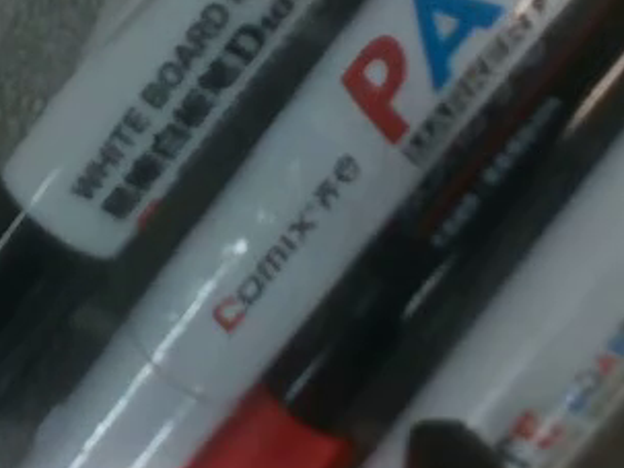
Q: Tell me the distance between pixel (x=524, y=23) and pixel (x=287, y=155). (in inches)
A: ~1.0 inches
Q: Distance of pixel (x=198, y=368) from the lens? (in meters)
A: ~0.126 meters
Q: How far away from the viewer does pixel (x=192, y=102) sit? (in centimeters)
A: ~12.0 centimeters
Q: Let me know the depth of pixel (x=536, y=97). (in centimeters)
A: ~12.6 centimeters
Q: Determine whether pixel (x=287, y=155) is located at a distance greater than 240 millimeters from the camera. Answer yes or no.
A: no
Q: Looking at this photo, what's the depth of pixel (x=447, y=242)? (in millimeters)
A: ~130 millimeters
